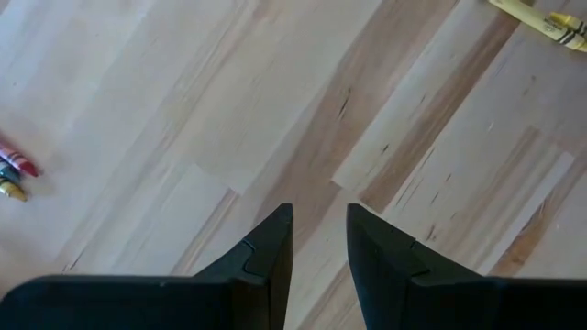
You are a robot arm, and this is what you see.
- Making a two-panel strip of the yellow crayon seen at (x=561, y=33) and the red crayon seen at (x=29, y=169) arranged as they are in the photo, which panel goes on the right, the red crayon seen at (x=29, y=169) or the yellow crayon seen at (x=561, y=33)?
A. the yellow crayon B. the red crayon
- A
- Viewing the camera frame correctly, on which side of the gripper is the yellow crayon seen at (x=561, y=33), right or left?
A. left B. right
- B
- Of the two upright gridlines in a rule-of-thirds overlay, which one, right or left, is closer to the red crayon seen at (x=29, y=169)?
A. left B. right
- A
